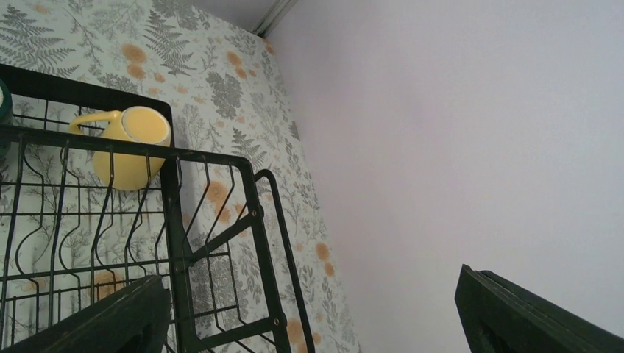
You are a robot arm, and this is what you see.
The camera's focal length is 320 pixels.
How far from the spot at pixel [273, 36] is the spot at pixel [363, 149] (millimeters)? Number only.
469
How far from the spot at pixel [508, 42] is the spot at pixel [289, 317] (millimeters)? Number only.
576
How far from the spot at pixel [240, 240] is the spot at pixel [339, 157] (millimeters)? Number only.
289
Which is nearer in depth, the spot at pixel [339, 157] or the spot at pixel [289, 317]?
spot at pixel [289, 317]
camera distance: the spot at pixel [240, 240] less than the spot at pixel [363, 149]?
Yes
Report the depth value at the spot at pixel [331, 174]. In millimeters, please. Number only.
726
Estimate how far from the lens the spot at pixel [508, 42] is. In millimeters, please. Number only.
486
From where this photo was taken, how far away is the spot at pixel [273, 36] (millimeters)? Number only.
898
